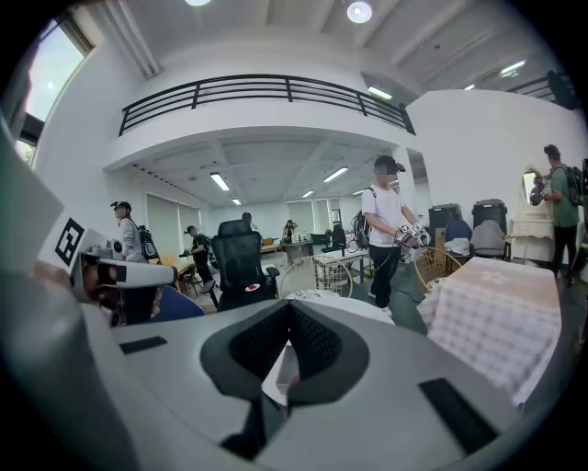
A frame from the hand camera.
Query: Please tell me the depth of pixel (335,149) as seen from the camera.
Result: 2.85 m
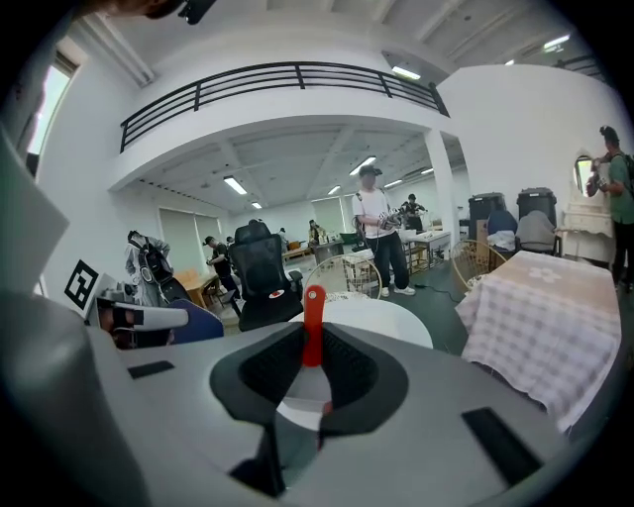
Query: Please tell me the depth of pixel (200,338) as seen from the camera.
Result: 0.57 m
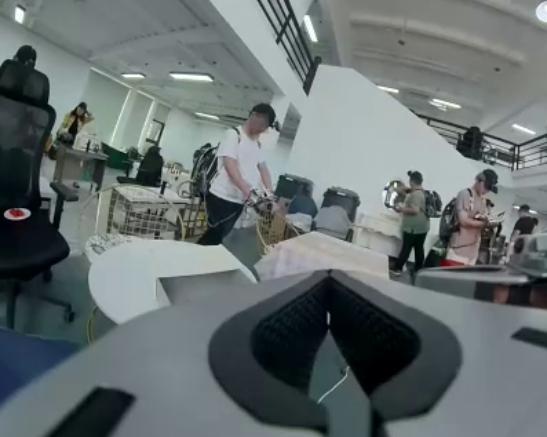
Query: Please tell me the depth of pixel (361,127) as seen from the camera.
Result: 3.55 m
